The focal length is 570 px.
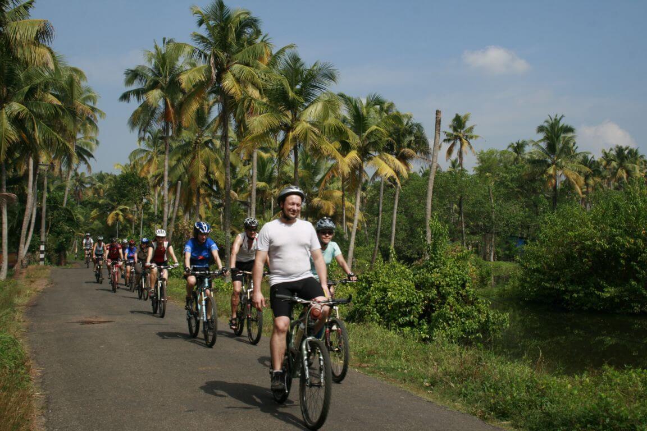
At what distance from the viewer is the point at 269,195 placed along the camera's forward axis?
46156 millimetres

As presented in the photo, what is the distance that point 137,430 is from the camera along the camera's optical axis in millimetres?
5117

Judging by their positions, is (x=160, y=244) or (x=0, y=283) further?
(x=0, y=283)

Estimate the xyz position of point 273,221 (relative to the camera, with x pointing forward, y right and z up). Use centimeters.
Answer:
(555, -49, -6)

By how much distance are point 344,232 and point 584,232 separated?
2180cm

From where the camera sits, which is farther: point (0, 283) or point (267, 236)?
point (0, 283)

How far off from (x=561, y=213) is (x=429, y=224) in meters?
18.0

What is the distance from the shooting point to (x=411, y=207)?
2061 inches

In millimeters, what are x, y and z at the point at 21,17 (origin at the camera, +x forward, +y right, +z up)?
(20406, -10820, 7096)

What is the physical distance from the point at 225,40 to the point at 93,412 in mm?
20557

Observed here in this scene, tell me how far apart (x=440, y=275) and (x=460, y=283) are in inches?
20.4

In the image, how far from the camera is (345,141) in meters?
30.9

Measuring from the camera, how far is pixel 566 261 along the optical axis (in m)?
28.0

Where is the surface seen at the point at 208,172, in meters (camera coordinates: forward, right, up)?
(40.34, -8.18, 3.04)

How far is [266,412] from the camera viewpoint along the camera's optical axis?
5617 mm

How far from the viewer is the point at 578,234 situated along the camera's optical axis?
88.1 feet

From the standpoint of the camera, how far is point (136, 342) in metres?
9.27

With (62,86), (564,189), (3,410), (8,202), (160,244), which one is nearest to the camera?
(3,410)

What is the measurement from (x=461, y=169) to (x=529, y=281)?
938 inches

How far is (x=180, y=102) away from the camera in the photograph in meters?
24.9

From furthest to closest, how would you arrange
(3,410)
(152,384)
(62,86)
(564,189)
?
1. (564,189)
2. (62,86)
3. (152,384)
4. (3,410)

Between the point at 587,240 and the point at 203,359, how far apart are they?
2301 centimetres
